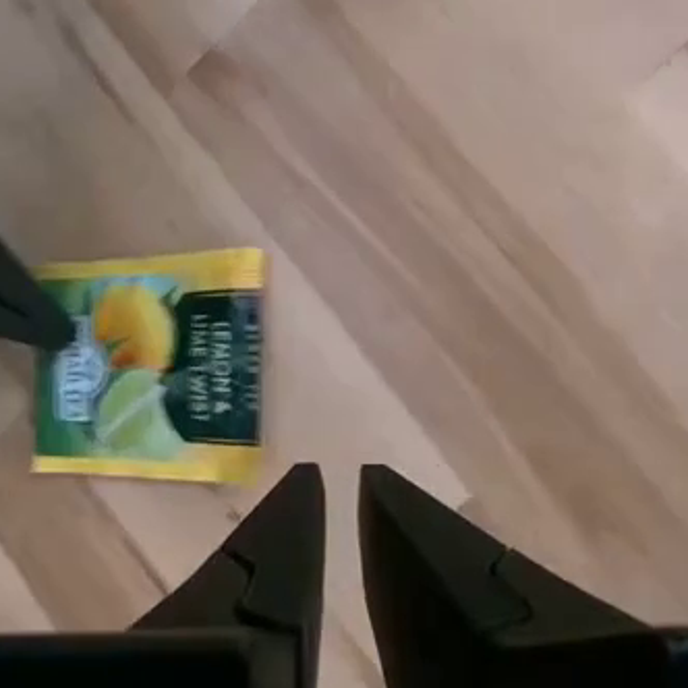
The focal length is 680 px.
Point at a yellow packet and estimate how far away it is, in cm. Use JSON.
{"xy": [146, 392], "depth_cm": 19.8}
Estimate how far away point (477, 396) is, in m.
0.17
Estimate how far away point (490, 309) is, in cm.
17.3
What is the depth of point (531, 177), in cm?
16.9
